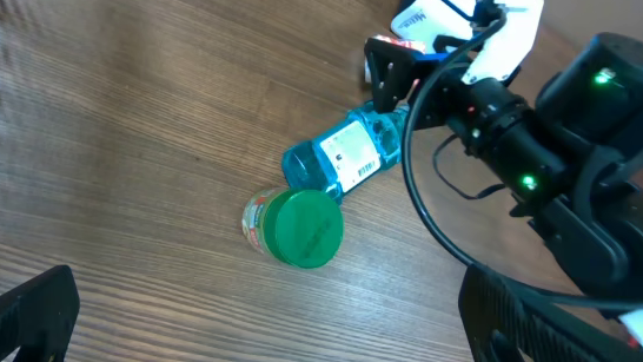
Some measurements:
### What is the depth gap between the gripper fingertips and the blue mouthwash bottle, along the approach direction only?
27.2 centimeters

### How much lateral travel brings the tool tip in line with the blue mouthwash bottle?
right 6.2 centimeters

